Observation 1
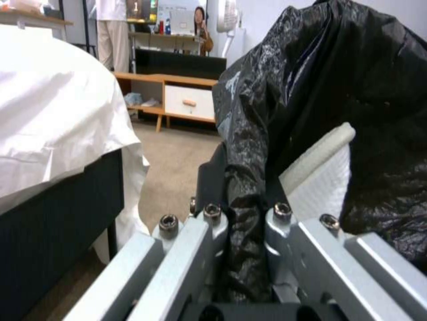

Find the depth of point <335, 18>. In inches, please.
roughly 5.7 inches
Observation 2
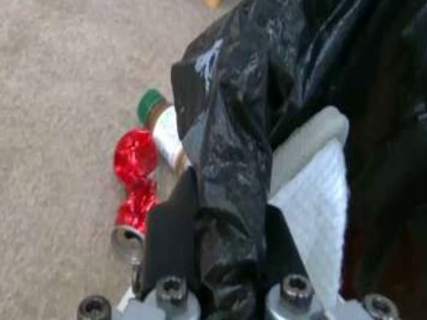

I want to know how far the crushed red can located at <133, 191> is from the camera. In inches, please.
roughly 16.6 inches
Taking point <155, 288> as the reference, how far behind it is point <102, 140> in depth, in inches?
roughly 16.0 inches
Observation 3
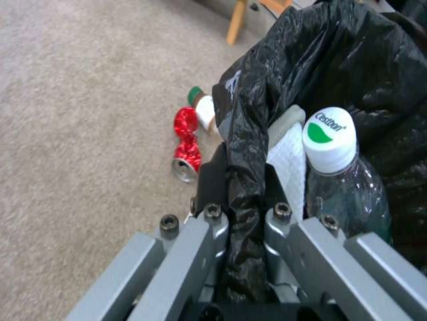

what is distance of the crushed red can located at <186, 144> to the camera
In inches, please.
roughly 16.6 inches
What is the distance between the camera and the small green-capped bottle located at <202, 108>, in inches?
roughly 19.7 inches
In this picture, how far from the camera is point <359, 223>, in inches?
roughly 6.2 inches
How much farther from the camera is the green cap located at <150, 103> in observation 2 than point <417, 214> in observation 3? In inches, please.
13.6 inches
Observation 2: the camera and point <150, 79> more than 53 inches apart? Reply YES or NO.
NO
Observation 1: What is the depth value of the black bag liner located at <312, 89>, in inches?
roughly 6.1 inches
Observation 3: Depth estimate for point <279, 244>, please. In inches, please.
roughly 3.6 inches
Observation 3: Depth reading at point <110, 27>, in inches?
roughly 24.4 inches
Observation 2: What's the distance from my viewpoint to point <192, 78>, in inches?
roughly 5.7 inches
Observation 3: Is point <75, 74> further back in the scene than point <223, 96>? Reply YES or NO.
YES
